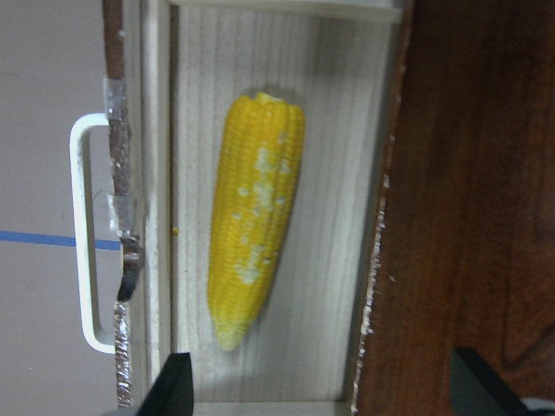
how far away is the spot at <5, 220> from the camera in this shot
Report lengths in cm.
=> about 42.6 centimetres
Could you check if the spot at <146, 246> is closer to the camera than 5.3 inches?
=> nope
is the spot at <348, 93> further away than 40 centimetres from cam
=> nope
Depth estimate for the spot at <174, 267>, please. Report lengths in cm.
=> about 30.0 centimetres
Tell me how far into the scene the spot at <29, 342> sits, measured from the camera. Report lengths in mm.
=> about 468 millimetres
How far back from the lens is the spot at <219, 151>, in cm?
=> about 27.6 centimetres
